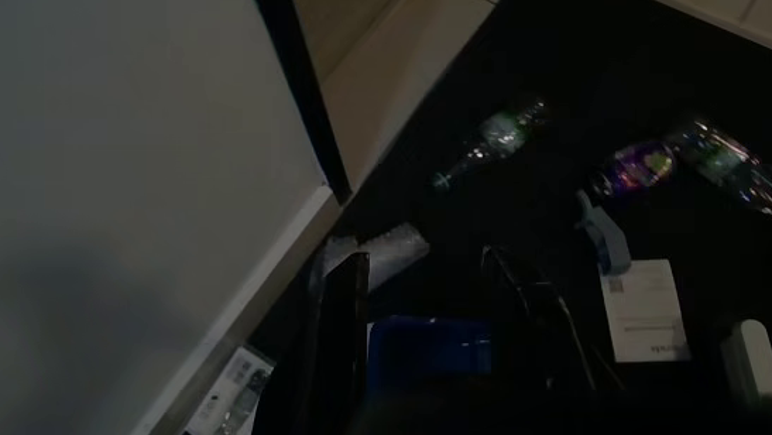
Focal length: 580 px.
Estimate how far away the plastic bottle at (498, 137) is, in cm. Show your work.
Physical size ~ 18.3 cm
Endpoints: (440, 191), (541, 99)
Size in pixels = sqrt((541 - 440)**2 + (191 - 99)**2) = 137 px
Depth = focal length * physical size / size in pixels = 580 * 18.3 / 137 = 77.5 cm
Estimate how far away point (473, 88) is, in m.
0.833
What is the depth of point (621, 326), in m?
0.679
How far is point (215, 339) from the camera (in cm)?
64.6
